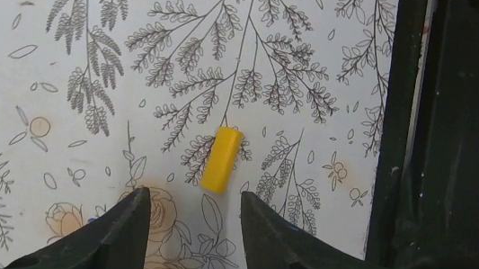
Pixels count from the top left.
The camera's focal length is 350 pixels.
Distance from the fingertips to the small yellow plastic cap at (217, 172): 0.8 inches.
